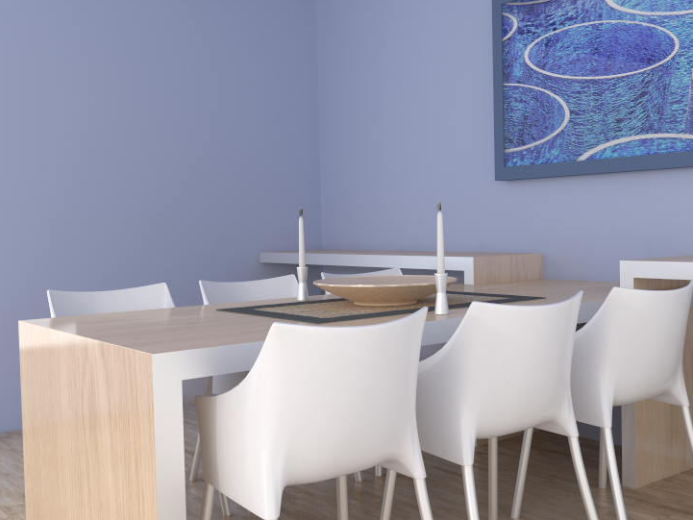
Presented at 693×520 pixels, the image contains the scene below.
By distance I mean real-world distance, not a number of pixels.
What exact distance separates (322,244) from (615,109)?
237 centimetres

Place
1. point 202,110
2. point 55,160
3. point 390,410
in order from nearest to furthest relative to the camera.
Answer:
point 390,410
point 55,160
point 202,110

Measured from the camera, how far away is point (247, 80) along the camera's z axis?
5.12 meters

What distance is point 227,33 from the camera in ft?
16.5

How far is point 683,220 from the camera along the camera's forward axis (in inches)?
134

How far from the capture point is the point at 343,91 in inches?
205

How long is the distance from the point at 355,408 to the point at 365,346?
15cm

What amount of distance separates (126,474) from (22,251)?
104 inches

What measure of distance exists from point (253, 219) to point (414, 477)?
128 inches

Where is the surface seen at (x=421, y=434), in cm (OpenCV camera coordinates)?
(21, 48, 234)

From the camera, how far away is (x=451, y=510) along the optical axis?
9.62ft

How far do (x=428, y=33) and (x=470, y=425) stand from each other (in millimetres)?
2883

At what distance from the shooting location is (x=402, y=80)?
4764mm

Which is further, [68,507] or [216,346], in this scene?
[68,507]

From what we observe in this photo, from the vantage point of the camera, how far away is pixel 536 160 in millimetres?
3911

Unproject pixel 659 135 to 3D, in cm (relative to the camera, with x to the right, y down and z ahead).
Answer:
(127, -50, 339)

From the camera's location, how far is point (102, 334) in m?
2.30

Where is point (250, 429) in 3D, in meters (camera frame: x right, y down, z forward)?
(-0.21, 0.37, 1.89)

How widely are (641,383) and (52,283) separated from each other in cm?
307

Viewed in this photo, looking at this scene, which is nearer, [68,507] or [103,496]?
[103,496]

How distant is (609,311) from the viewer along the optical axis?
253 cm

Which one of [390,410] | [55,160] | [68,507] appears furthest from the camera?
[55,160]

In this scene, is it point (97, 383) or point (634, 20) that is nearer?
point (97, 383)
